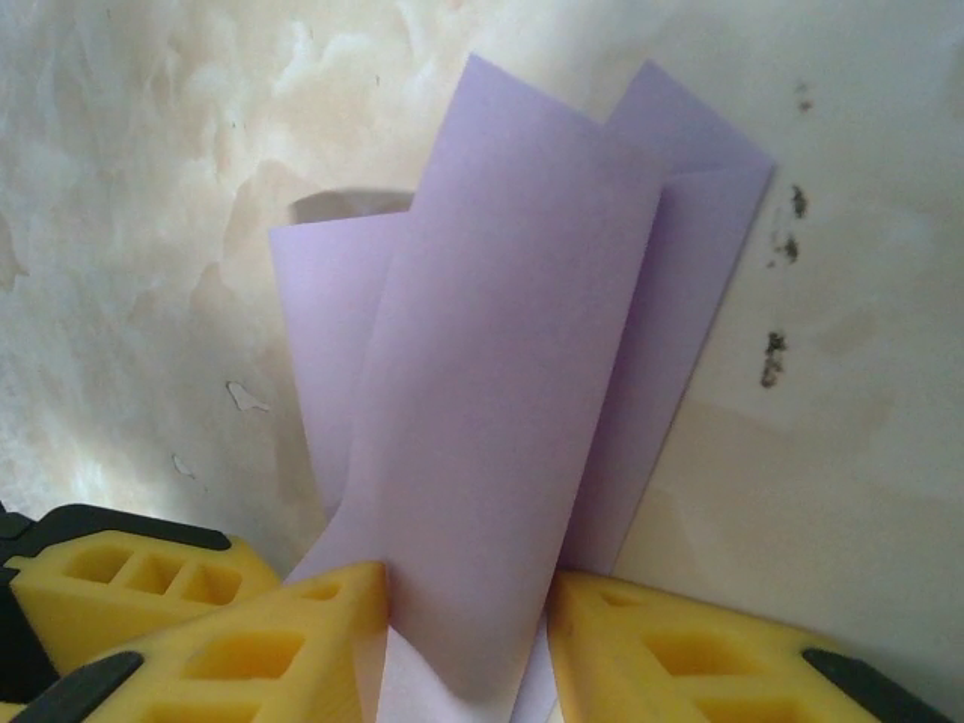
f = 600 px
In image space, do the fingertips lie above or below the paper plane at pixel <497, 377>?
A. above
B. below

B

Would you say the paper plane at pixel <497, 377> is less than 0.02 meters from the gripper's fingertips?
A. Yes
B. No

B

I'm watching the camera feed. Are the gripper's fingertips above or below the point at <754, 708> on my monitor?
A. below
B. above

B

